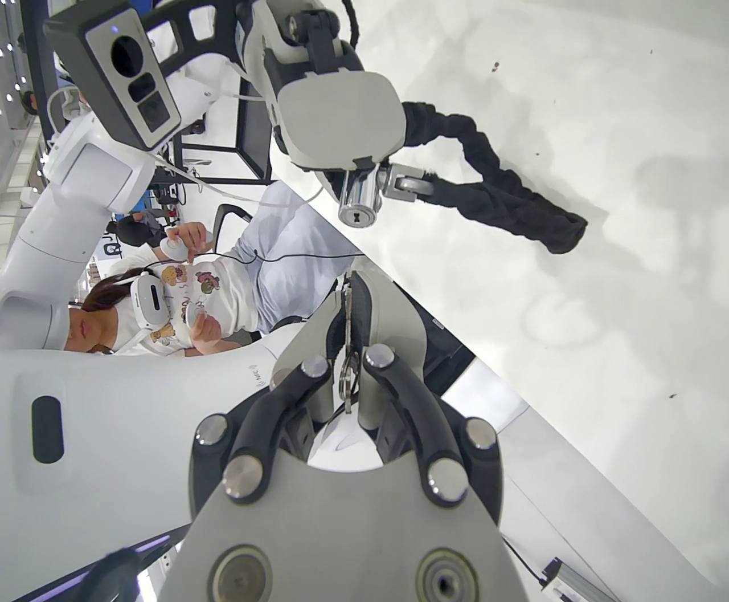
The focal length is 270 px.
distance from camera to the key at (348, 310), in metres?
From the lens, the key at (348, 310) is about 0.110 metres away.
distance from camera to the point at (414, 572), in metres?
From the lens, the point at (414, 572) is about 0.045 metres away.
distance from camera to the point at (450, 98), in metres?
From the lens, the point at (450, 98) is about 0.316 metres away.
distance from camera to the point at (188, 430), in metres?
From the lens, the point at (188, 430) is about 0.310 metres away.
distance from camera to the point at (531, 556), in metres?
From the lens, the point at (531, 556) is about 0.978 metres away.
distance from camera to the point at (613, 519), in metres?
From the lens, the point at (613, 519) is about 0.745 metres away.
